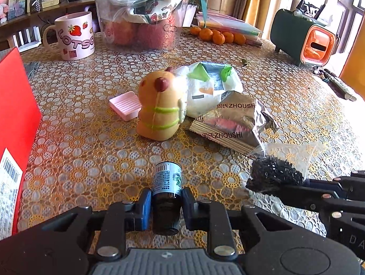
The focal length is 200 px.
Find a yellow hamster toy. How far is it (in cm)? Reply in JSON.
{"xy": [160, 105], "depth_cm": 18.2}
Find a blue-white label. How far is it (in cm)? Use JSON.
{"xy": [167, 188], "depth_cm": 13.5}
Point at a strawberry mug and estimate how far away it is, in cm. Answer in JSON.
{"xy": [75, 36], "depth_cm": 32.3}
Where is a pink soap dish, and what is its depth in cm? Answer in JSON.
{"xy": [126, 104], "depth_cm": 24.7}
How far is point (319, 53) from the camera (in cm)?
42.6
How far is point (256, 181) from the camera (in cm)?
16.3
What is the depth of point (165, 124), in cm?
19.6
